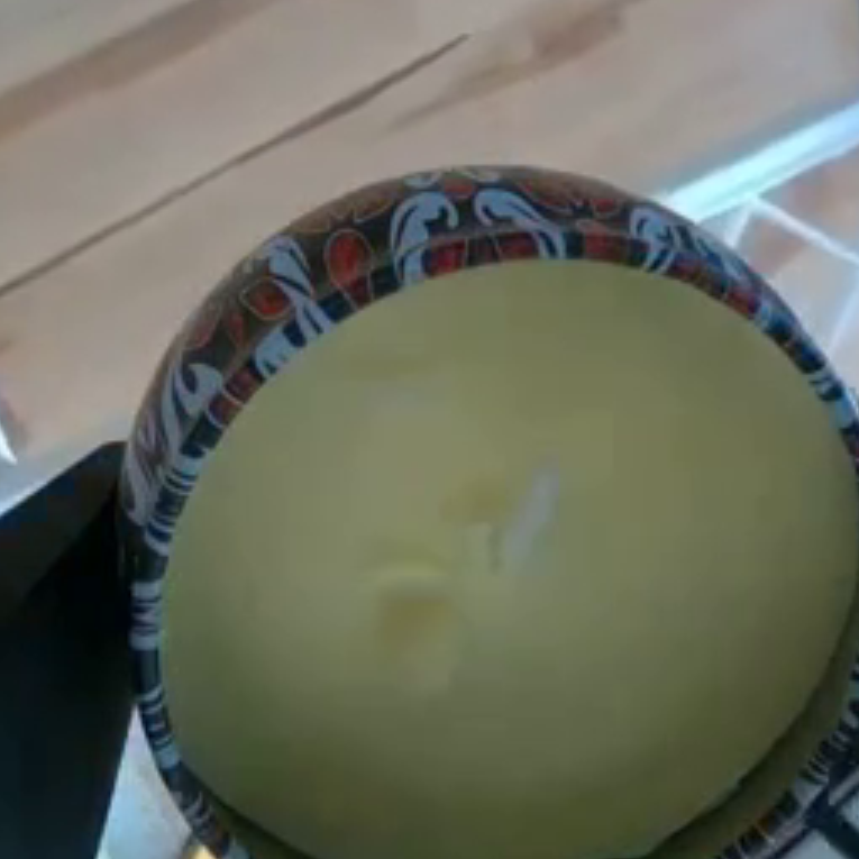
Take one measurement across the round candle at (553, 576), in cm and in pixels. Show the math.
True size ~ 5.3 cm
Endpoints: (166, 576), (857, 576)
Size in pixels = 857 - 166 = 691 px
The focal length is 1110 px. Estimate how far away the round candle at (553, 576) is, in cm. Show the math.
Depth = focal length * true size / size in pixels = 1110 * 5.3 / 691 = 8.5 cm
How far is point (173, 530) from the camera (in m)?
0.078
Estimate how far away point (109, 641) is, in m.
0.088
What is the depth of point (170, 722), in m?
0.081
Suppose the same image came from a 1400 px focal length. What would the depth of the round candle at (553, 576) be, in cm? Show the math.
Depth = focal length * true size / size in pixels = 1400 * 5.3 / 691 = 10.7 cm
